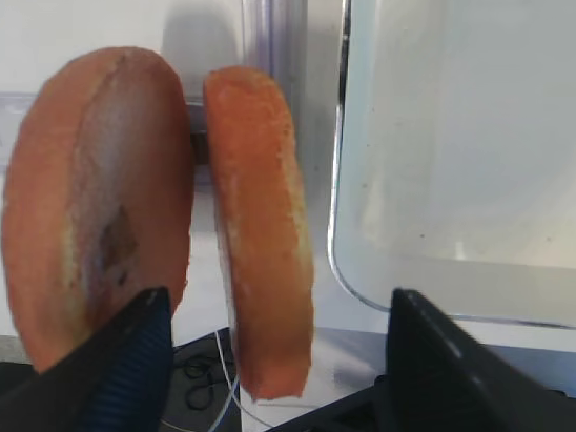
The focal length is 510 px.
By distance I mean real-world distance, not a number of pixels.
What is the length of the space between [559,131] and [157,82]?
13.5 centimetres

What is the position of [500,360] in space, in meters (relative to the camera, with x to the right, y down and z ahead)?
(0.036, 0.024, 0.089)

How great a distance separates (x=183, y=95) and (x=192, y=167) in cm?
2.9

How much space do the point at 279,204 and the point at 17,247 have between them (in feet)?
0.180

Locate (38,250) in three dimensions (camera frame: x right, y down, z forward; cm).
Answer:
(-5.1, 0.7, 10.6)

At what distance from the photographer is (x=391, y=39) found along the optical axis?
16.8 centimetres

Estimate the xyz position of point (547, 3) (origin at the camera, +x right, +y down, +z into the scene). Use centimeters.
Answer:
(7.9, -6.5, 15.8)

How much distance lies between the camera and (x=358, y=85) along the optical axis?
17.7 cm

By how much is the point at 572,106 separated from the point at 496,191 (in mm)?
38

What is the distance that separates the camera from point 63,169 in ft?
0.347

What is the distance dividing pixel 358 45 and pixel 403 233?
77 millimetres

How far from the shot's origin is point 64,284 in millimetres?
109

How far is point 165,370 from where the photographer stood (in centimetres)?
11.7

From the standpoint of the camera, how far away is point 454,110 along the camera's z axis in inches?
7.03

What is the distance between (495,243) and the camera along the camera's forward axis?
20.4 cm

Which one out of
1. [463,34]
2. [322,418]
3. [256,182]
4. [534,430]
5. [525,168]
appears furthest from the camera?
[322,418]

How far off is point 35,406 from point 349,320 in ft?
0.572

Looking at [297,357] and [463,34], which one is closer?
[297,357]

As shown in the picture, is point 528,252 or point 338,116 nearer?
point 338,116

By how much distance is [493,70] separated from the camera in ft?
0.559

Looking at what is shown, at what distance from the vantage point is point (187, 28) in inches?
6.87

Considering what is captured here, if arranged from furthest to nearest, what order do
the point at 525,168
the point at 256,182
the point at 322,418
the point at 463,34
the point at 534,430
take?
the point at 322,418 → the point at 525,168 → the point at 463,34 → the point at 256,182 → the point at 534,430

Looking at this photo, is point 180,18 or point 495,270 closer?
point 180,18
